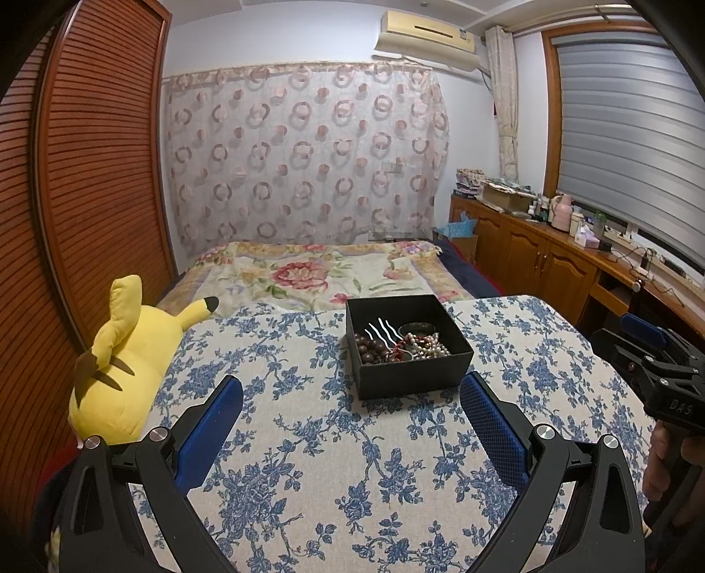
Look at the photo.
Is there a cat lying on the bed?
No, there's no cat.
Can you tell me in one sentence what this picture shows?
A gripper faces a black box of beaded jewelry on a blue-and-white floral cloth in a bedroom, with a yellow plush toy on the left and wooden cabinets on the right.
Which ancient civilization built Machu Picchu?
The Inca civilization built Machu Picchu.
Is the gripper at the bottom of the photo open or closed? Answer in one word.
Open
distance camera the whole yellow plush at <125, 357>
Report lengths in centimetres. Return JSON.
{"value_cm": 42.0}
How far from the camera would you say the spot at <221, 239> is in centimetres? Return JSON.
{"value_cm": 199.9}
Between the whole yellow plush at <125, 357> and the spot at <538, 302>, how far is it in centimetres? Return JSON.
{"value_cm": 88.1}
